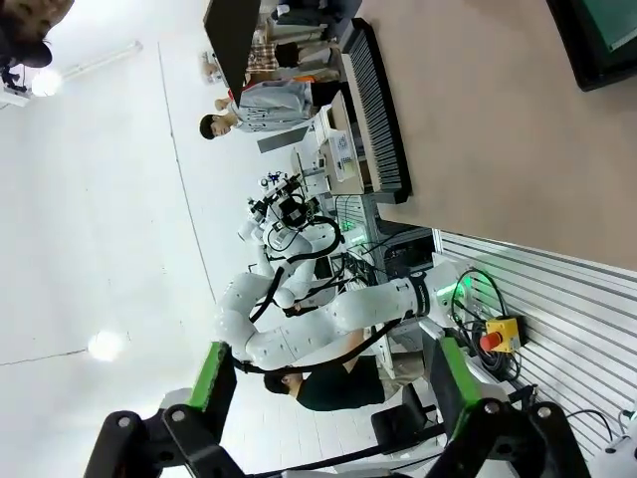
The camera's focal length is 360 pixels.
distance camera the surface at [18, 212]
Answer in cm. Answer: About 417.3 cm
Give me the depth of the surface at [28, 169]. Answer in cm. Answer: About 416.1 cm
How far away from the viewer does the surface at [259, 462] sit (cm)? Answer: About 298.7 cm
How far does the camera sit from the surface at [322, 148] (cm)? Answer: About 259.4 cm
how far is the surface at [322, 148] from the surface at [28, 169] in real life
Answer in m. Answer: About 4.843 m
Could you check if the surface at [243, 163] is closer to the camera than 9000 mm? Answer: Yes
